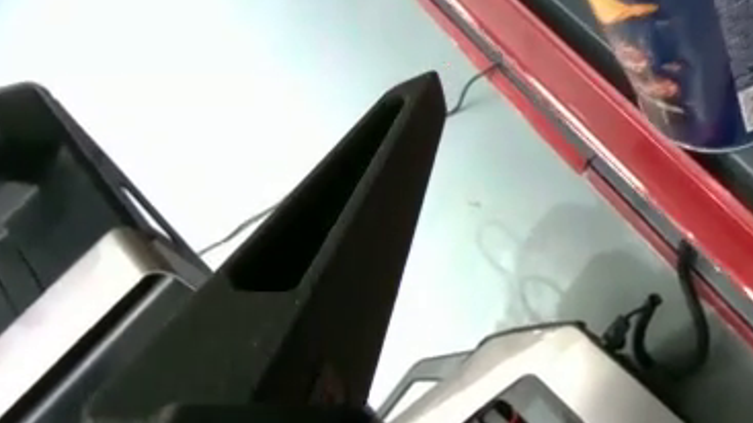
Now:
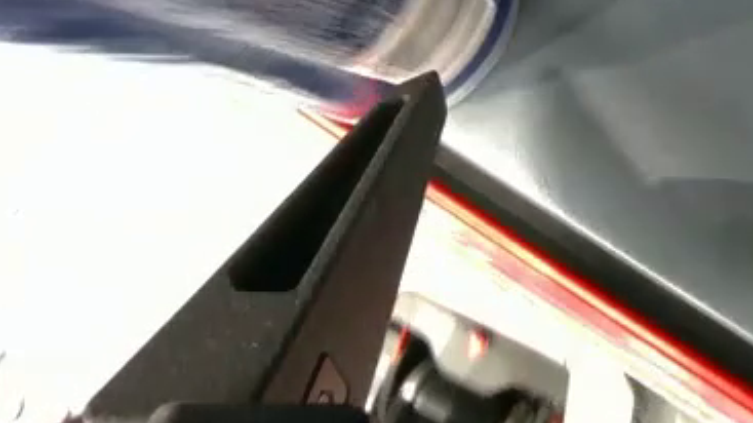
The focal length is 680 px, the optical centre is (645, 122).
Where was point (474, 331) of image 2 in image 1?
out of view
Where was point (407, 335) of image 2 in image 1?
[523, 417]
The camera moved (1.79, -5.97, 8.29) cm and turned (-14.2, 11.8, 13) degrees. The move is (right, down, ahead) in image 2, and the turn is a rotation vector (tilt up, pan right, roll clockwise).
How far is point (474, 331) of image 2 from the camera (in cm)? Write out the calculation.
In image 1: out of view, so can't triangulate
Estimated depth ≈ 89.7 cm
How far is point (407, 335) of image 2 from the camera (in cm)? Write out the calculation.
In image 1: (523, 417)
Lens distortion: small
Without the rotation = (523, 417) rotated by (14.2, -11.8, -13) degrees = (438, 277)
Disparity in y = 277 - 335 = -58 px
Pixels from centre = 277 - 122 = 155 px
Depth = (focal length · move down - pixels from centre · move ahead) / disparity = (680 · (-5.97) - 155 · 8.29) / (-58) = (-4059.6 - 1284.95) / (-58) = -5344.55 / (-58) = 92.1 cm
